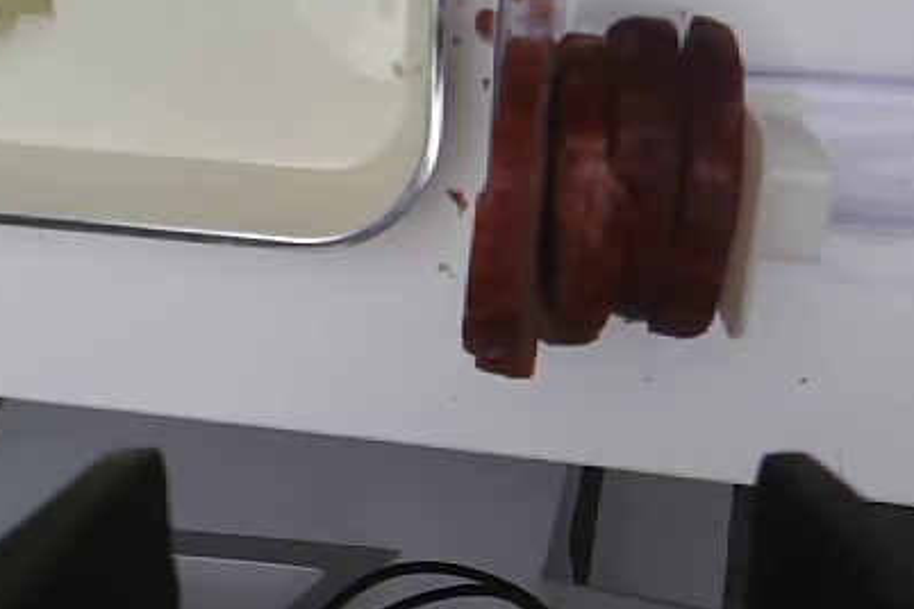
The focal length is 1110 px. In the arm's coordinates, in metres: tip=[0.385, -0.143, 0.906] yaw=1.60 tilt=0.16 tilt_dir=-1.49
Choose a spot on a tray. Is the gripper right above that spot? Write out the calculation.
Tray: pixel (233, 82)
Spot straight below the gripper: (527, 275)
Offset right in the image ≈ -0.075 m
Offset up in the image ≈ 0.011 m
Image right, in the arm's axes = (cos(yaw), sin(yaw)) = (cos(1.60), sin(1.60)) = (-0.029, 1.000)
Image up, in the arm's axes = (-sin(yaw), cos(yaw)) = (-1.000, -0.029)
Move = offset right × image right + offset up × image up = -0.075 × (-0.029, 1.000) + 0.011 × (-1.000, -0.029) = (-0.009, -0.075) m
Goal = tip + move = (0.385, -0.143) + (-0.009, -0.075) = (0.376, -0.218) m
Distance to move = √((-0.009)² + (-0.075)²) = 0.076 m
Lined up (within 0.02 m)? 0.076 ≥ 0.02, so no
